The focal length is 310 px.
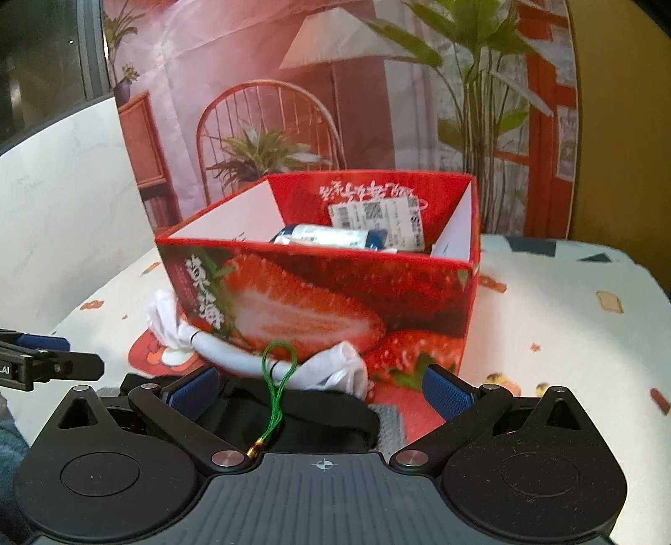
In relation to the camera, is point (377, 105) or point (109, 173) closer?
point (377, 105)

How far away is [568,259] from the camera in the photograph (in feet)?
1.26

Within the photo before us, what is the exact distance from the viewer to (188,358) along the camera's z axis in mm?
332

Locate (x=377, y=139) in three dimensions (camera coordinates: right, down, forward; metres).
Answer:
(0.113, -0.320, 0.592)

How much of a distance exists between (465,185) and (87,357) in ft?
1.40

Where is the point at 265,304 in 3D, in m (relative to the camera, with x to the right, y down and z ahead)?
(-0.050, 0.010, 0.272)

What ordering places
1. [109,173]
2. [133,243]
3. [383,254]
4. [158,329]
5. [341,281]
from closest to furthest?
1. [383,254]
2. [341,281]
3. [158,329]
4. [109,173]
5. [133,243]

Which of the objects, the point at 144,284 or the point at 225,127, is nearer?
the point at 144,284

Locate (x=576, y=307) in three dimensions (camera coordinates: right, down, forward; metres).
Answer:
(0.316, 0.018, 0.295)

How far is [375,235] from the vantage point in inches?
15.41

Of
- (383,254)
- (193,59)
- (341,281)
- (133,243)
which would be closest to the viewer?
(383,254)

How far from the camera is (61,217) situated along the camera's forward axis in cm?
86.6

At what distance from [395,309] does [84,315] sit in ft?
1.77

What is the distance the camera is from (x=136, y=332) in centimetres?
38.6

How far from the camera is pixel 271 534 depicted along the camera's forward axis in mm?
38

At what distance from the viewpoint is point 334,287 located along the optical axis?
0.23 m

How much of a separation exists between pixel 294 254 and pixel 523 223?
0.56 meters

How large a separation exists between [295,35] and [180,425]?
28.46 inches

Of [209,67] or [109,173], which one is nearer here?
[209,67]

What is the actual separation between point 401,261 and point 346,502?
162 mm

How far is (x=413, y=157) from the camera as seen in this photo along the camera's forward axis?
0.59m

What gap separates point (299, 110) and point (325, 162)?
13.3 centimetres

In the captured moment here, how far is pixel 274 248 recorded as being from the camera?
9.13 inches
